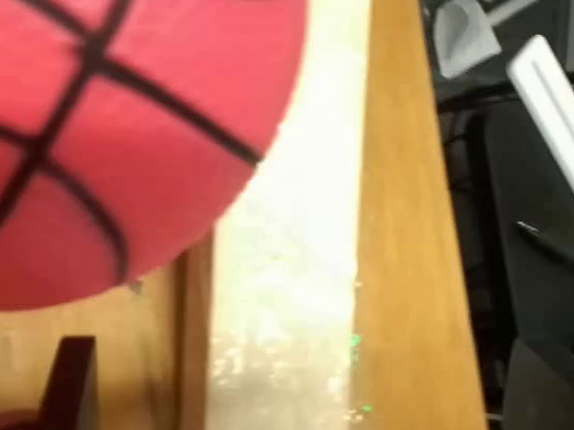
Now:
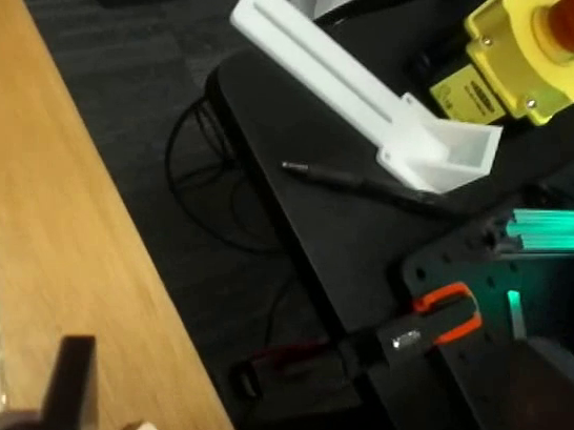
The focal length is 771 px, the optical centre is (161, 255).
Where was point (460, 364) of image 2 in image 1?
out of view
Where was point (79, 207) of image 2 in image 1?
[424, 231]
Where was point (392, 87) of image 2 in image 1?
out of view
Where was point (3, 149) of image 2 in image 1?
[380, 159]
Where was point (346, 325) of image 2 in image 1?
hidden
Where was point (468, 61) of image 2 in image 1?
out of view
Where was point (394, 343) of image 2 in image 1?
out of view
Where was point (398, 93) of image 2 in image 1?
out of view
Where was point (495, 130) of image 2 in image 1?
out of view
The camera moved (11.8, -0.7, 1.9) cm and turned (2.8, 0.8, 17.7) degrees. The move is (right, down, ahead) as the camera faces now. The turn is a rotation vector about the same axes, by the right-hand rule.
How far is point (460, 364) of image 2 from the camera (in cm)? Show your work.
In image 1: out of view, so can't triangulate
Depth by eye ~ 43.2 cm
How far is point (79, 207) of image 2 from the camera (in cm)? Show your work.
In image 1: (424, 231)
Lens distortion: small
Without the rotation = (424, 231) rotated by (-2.8, -0.8, -17.7) degrees = (398, 192)
Disparity in x = 398 - 79 = 319 px
Pixels from centre = 398 - 161 = 237 px
Depth = (focal length * move right - pixels from centre * move ahead) / disparity = (771 * 11.8 - 237 * 1.9) / 319 = (9097.8 - 450.3) / 319 = 8647.5 / 319 = 27.1 cm
